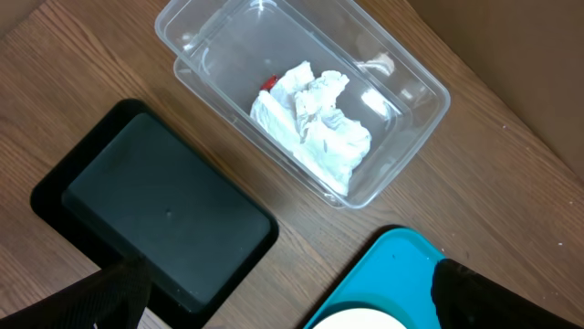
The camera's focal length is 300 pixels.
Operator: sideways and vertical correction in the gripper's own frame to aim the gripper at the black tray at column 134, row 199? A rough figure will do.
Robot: 0.22 m to the left, 0.15 m down.
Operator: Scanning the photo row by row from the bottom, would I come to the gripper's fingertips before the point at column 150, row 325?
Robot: No.
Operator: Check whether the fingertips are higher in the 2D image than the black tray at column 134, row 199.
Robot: No.
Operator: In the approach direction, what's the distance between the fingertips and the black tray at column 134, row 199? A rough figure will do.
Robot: 0.27 m.
